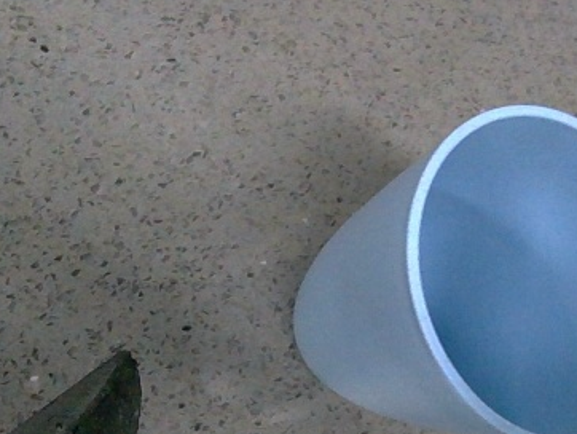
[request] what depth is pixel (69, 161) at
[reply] 21.0 centimeters.
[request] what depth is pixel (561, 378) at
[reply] 16.0 centimeters.
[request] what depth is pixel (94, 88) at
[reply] 22.0 centimeters.
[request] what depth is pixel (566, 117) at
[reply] 14.4 centimeters.
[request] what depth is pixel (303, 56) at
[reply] 25.4 centimeters.
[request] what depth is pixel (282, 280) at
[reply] 22.4 centimeters.
